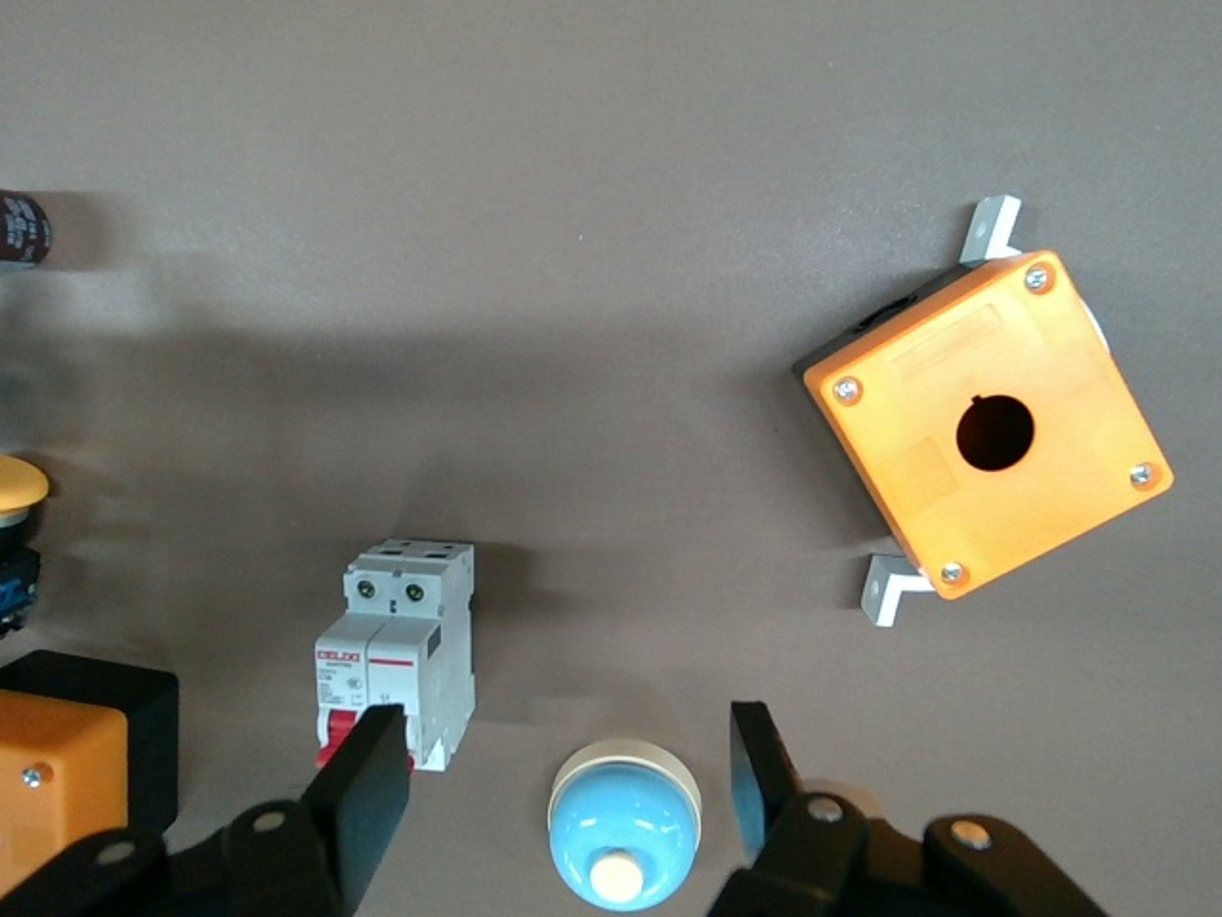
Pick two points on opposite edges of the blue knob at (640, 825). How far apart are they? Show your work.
Actual span ≈ 6.1 cm
Edge pixels: (548, 825), (701, 825)
Span in the image = 701 - 548 = 153 px
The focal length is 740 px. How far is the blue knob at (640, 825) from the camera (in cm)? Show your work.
Distance from the camera = focal length · actual span / span in the image = 740 · 6.1 / 153 = 29.5 cm
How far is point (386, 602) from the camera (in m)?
0.260
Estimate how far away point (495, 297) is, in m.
0.278
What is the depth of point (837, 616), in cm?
28.9
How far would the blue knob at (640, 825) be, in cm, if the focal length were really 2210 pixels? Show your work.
Distance from the camera = focal length · actual span / span in the image = 2210 · 6.1 / 153 = 88.1 cm
